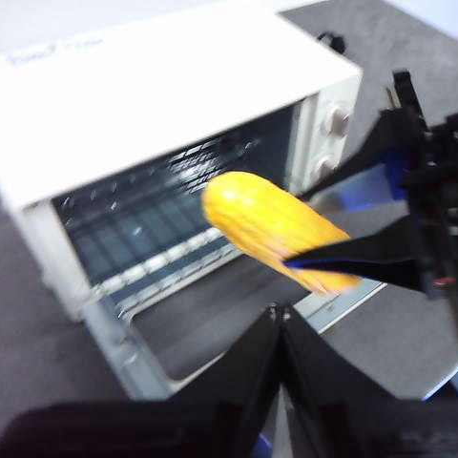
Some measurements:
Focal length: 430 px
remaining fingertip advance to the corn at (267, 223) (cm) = 14.0
